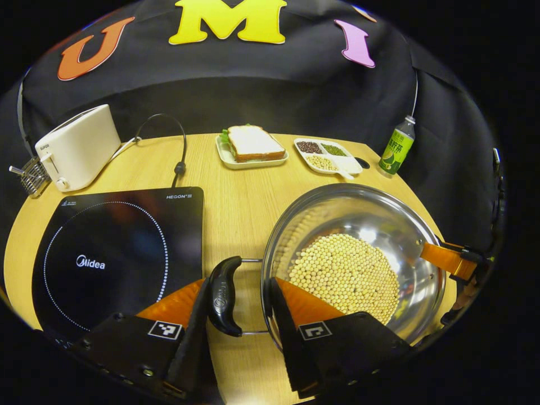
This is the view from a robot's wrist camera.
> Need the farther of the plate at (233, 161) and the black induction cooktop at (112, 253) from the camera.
The plate.
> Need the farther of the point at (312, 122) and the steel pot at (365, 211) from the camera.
The point at (312, 122).
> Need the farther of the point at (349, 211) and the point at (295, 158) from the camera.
The point at (295, 158).
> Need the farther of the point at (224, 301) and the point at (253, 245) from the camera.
The point at (253, 245).
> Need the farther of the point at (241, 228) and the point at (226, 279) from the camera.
The point at (241, 228).
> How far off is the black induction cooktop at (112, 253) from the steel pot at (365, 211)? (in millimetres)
308 mm.
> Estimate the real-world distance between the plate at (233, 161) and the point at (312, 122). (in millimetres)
388 mm.
